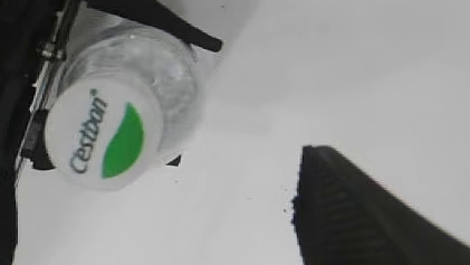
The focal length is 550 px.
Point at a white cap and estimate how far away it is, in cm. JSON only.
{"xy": [105, 123], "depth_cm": 14.3}
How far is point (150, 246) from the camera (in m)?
0.34
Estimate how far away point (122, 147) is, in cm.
14.3
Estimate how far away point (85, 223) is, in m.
0.34
